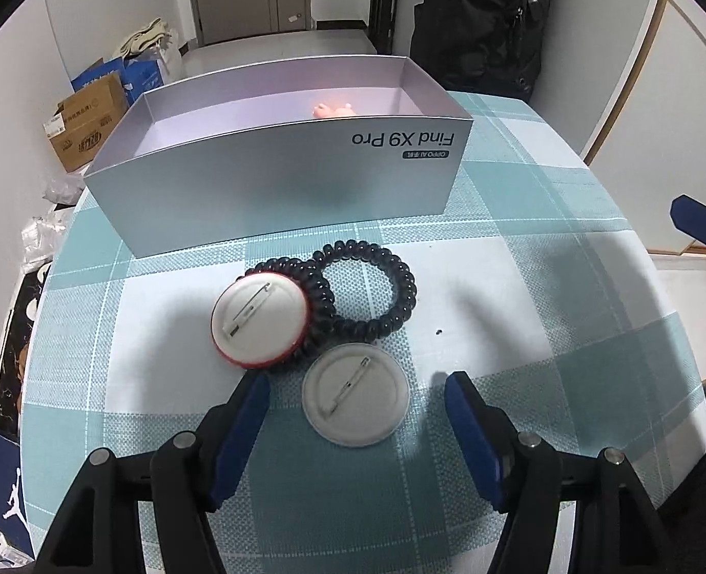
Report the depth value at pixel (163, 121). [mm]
Roughly 167 mm.
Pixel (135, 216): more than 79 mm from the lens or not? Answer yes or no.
Yes.
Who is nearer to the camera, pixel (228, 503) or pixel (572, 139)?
Pixel (228, 503).
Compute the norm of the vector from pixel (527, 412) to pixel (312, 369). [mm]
Roughly 94 mm.
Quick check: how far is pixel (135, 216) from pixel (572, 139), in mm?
Roughly 515 mm.
